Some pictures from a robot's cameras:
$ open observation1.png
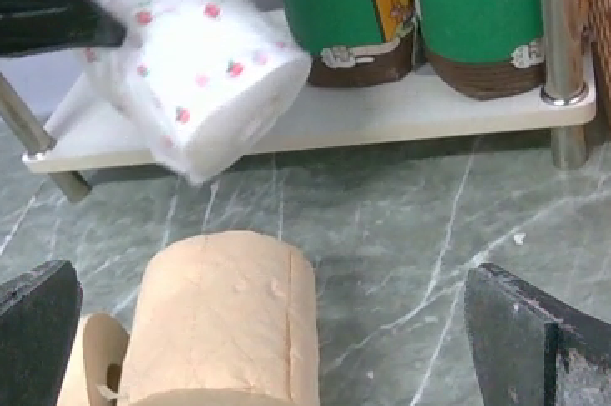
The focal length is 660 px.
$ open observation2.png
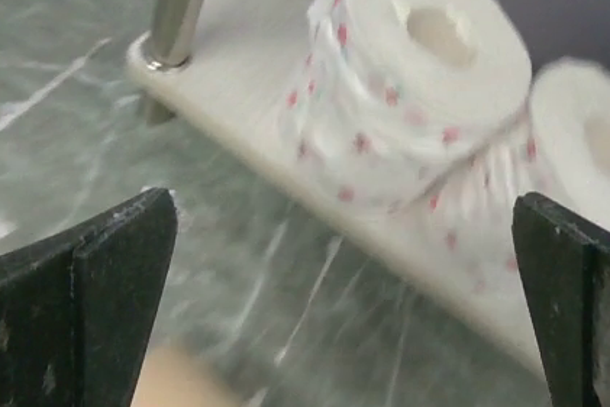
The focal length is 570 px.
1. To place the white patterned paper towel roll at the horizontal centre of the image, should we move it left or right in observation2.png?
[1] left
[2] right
[1]
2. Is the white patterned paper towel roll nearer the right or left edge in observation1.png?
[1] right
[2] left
[2]
